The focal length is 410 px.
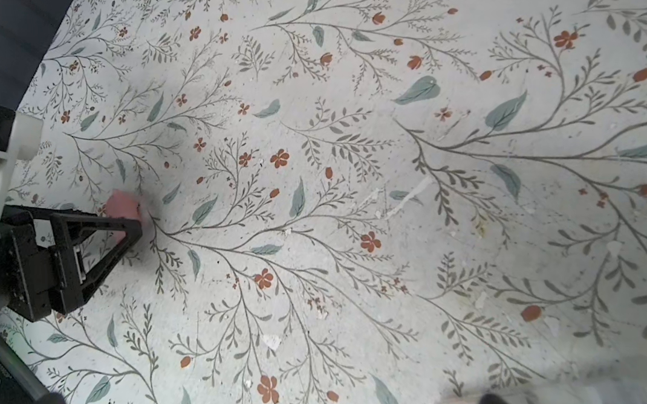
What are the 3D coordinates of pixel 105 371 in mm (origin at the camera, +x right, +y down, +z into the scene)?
(-197, 143, 350)

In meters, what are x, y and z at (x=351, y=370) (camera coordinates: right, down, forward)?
(0.016, 0.104, 0.280)

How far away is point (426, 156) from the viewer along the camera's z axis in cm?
30.3

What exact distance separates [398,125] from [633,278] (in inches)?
6.33

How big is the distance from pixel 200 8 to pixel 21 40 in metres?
0.37

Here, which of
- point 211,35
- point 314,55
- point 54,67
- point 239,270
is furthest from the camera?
point 54,67

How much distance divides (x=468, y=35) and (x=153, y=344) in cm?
34.5

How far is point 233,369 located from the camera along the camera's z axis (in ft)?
1.01

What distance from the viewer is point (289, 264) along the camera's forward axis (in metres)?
0.32

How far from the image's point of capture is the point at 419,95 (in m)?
0.32

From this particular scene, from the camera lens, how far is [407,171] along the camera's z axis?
1.000 feet

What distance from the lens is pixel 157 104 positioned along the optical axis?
0.42 metres

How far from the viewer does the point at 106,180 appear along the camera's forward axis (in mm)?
420

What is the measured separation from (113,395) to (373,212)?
0.27 m

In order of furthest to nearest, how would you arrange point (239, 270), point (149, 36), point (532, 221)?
1. point (149, 36)
2. point (239, 270)
3. point (532, 221)

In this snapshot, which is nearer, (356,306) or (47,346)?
(356,306)

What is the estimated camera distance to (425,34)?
0.33 m

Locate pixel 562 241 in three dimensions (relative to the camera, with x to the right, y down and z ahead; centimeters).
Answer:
(13.7, 2.1, 26.0)

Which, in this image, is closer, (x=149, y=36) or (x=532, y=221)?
(x=532, y=221)

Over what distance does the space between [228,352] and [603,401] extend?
0.750 feet

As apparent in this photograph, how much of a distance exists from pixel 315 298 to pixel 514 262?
13.0 cm

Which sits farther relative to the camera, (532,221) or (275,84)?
(275,84)

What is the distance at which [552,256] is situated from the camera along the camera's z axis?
0.852 ft
